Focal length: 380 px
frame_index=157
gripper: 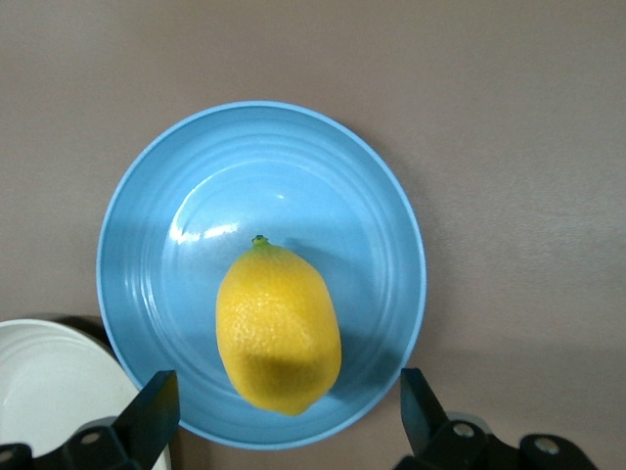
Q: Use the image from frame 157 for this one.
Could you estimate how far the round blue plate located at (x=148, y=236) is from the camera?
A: Approximately 24.2 cm.
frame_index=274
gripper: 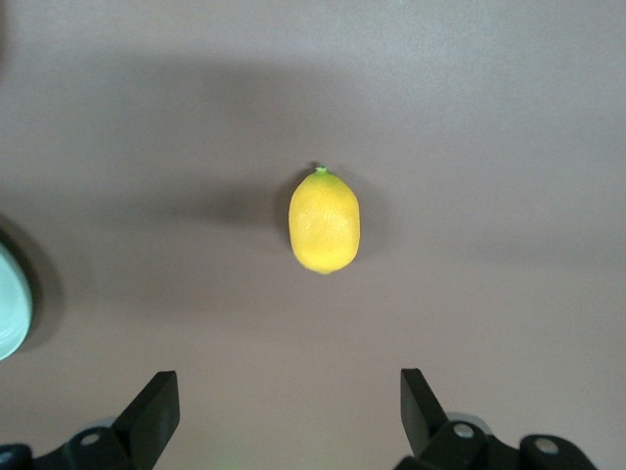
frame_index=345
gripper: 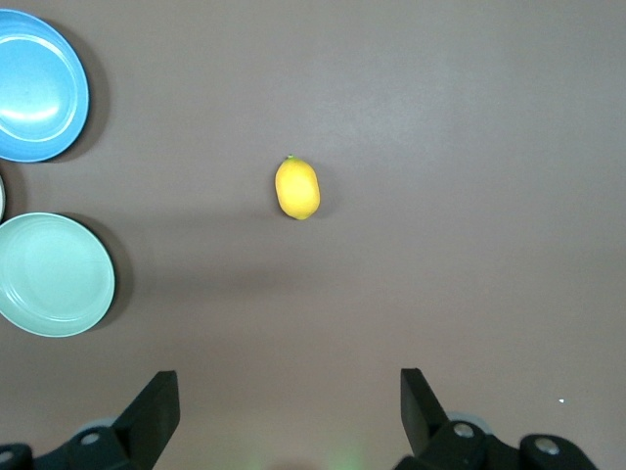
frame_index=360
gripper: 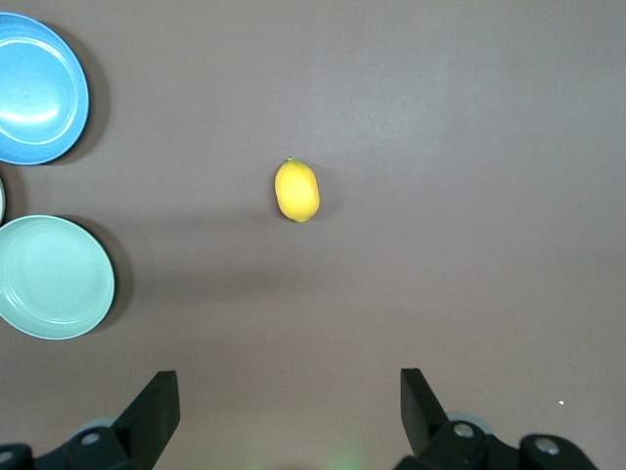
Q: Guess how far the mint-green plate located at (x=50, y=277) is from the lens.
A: Approximately 58.6 cm.
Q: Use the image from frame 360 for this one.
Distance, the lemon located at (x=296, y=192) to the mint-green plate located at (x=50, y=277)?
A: Approximately 41.5 cm.
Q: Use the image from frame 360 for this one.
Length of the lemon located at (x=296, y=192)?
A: Approximately 9.2 cm.
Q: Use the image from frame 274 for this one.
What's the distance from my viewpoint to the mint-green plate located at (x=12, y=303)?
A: Approximately 39.3 cm.
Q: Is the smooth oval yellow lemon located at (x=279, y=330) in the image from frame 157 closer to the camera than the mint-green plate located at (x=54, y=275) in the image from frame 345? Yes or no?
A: Yes.
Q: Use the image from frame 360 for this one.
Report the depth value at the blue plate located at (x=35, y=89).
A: Approximately 53.3 cm.
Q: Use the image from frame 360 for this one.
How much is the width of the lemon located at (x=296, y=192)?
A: Approximately 6.1 cm.
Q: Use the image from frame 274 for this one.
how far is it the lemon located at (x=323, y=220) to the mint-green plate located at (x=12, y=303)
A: Approximately 34.9 cm.
